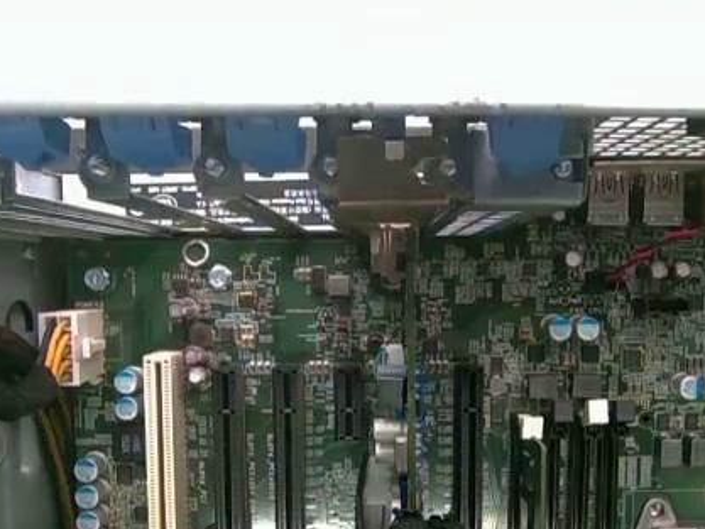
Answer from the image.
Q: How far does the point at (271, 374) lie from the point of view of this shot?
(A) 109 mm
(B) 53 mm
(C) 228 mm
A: (C)
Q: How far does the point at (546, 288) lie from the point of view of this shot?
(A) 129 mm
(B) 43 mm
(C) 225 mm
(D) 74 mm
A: (C)
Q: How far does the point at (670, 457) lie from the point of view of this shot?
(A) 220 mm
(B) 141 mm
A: (A)
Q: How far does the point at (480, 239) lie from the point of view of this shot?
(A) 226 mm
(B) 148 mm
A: (A)
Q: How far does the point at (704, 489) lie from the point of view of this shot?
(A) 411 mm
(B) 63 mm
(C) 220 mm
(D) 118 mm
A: (C)
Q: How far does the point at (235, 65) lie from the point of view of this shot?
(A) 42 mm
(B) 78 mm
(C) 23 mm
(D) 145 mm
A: (B)
